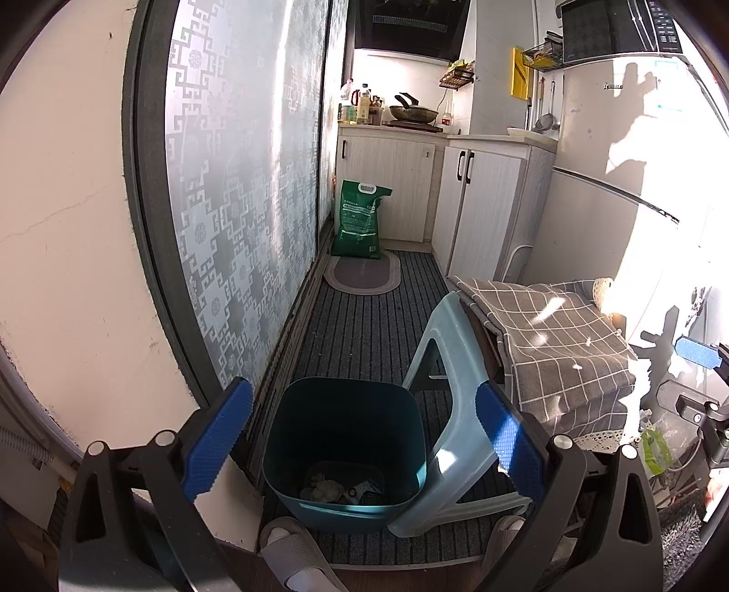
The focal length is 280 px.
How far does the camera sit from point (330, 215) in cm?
181.0

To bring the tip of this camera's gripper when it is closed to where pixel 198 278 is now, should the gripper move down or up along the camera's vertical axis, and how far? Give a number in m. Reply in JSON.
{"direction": "up", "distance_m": 0.066}

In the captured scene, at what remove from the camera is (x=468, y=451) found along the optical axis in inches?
11.35

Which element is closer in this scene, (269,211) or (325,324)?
(269,211)

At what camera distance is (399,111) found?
140.2 centimetres

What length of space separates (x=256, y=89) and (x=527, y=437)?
22.60 inches

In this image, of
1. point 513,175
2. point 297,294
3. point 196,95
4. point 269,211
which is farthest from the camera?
point 297,294

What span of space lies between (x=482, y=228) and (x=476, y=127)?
2.778 ft

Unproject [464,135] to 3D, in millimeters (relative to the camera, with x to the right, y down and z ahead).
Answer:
(445, -717, 997)

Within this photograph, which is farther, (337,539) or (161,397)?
(337,539)

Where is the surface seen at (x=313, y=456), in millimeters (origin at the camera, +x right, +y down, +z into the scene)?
(-111, 357, 567)

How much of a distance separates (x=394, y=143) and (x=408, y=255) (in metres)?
0.662

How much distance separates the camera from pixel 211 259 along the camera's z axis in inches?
14.05

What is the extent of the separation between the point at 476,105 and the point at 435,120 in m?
0.474

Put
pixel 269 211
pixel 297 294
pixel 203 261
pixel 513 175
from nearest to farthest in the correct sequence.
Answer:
1. pixel 203 261
2. pixel 269 211
3. pixel 513 175
4. pixel 297 294

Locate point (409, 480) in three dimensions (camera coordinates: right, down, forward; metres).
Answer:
(0.080, 0.297, 0.392)

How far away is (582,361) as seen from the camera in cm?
26.0

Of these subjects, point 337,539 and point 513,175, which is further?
point 513,175

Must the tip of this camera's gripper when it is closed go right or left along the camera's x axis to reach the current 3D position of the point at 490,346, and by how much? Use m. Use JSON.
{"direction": "right", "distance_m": 0.148}

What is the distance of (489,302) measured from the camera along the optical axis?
37.6 centimetres

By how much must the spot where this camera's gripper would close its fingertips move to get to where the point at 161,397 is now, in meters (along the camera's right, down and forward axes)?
(-0.184, 0.053, 0.067)

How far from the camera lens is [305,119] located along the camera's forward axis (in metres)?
0.735

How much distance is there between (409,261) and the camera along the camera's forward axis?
1570 millimetres

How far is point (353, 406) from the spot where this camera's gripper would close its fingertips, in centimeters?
38.8

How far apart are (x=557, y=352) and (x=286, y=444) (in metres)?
0.440

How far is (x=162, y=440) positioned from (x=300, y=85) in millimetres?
841

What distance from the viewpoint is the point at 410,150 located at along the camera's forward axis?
1.338m
